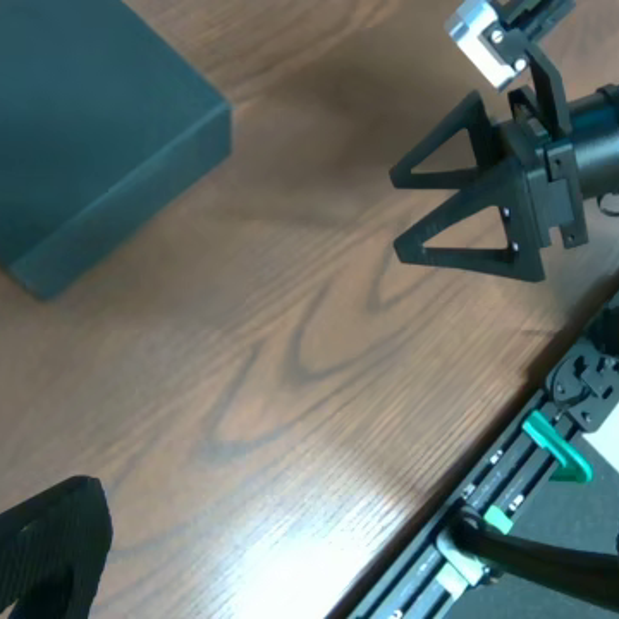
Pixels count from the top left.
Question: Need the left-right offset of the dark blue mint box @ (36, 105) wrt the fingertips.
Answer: left: 0.234 m

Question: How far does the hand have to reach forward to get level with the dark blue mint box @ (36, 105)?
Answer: around 0.354 m

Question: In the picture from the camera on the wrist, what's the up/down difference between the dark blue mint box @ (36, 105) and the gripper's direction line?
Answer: up: 0.029 m

